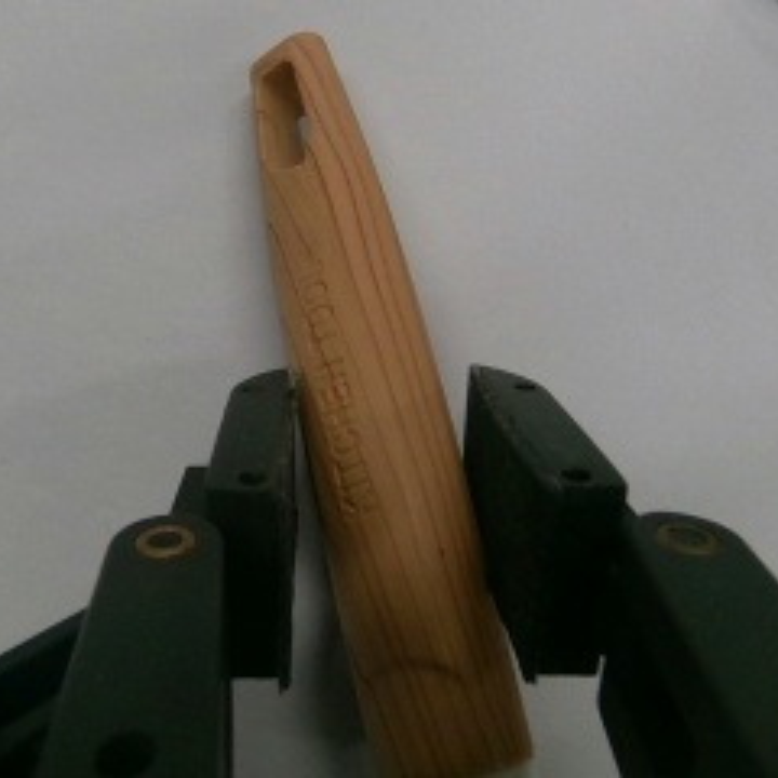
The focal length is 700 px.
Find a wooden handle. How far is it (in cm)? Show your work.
Location: (374, 439)
Endpoints: (306, 427), (441, 393)
Size in pixels = √((441 − 306)² + (427 − 393)²) = 139 px
True size ≈ 1.8 cm
Distance = focal length × true size ÷ size in pixels = 700 × 1.8 ÷ 139 = 9.1 cm
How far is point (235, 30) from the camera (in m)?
0.136
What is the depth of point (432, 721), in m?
0.079
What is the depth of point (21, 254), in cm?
12.2
